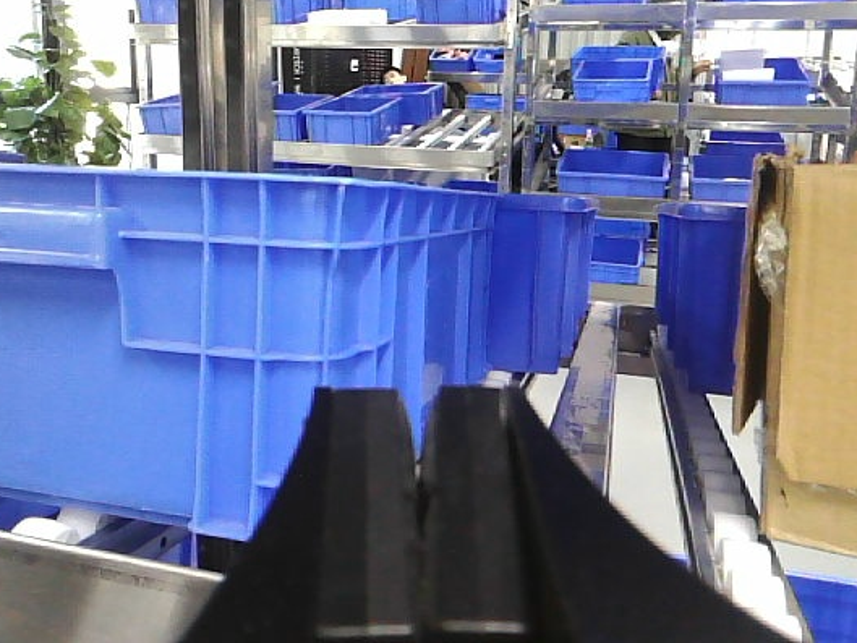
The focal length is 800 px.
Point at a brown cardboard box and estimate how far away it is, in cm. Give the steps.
Pixel: (846, 337)
Edges: (833, 164), (833, 549)
Apparent span = 549 - 164 = 385 px
Physical span: about 19.0 cm
Distance from the camera = focal length * physical span / apparent span = 800 * 19.0 / 385 = 39.5 cm
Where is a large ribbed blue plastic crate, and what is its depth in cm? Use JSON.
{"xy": [206, 337], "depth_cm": 34.7}
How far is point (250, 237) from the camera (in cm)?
34.3
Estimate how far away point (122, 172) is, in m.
0.351
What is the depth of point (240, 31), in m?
1.028
